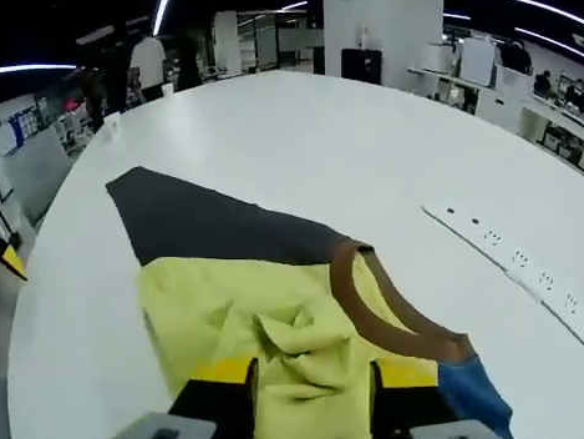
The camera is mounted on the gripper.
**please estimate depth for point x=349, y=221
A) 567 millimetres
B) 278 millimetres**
B

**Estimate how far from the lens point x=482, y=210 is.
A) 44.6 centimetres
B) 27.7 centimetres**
B

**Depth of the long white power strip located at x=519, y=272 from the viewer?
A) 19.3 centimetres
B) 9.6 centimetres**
A

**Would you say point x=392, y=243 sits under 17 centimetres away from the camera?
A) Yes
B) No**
B

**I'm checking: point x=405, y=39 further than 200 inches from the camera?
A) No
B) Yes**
A

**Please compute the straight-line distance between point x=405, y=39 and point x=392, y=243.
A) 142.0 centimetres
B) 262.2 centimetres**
B

